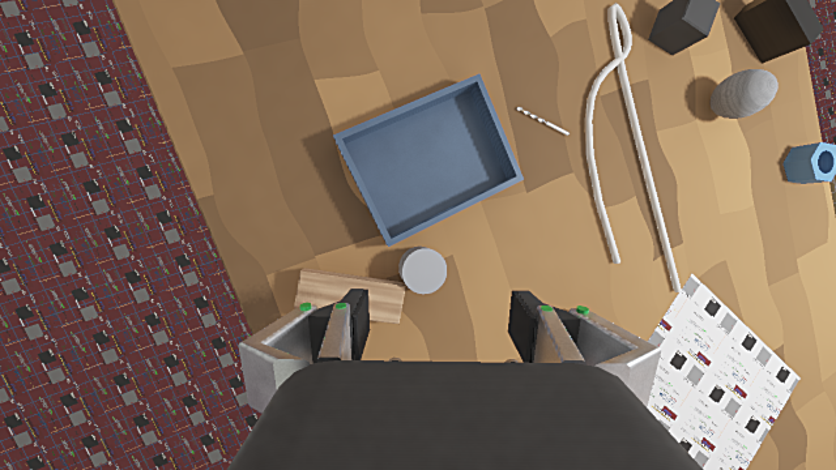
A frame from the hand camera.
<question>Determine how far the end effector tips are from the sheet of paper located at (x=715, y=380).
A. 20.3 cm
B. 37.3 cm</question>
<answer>B</answer>
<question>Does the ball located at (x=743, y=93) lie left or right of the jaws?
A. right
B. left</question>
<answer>A</answer>
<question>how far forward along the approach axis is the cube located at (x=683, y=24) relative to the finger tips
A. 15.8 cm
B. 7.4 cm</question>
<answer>A</answer>
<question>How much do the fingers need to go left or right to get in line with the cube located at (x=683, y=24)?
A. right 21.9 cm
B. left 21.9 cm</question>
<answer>A</answer>
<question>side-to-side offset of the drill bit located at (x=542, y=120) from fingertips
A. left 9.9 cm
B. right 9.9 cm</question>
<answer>B</answer>
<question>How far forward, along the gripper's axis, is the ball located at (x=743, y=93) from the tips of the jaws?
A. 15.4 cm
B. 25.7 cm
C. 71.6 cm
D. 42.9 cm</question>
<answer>A</answer>
